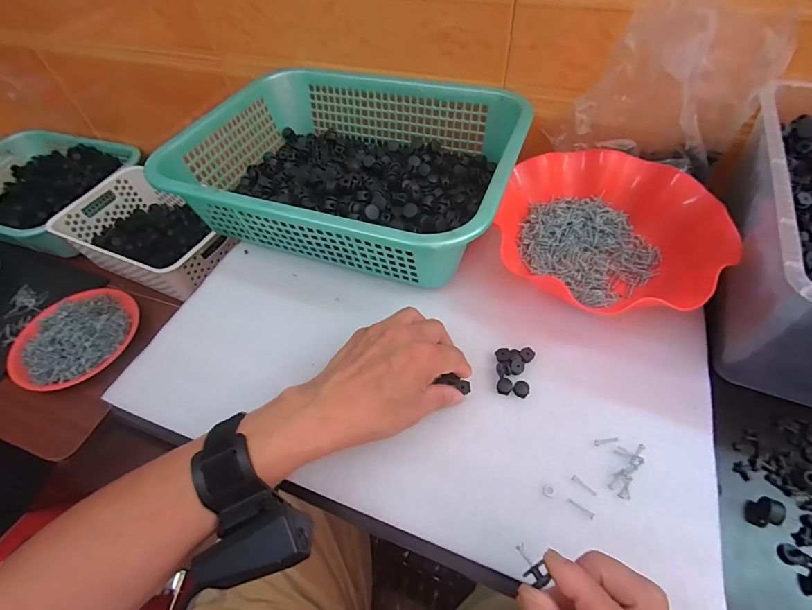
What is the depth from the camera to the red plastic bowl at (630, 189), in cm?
41.8
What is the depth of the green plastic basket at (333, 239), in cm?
48.4
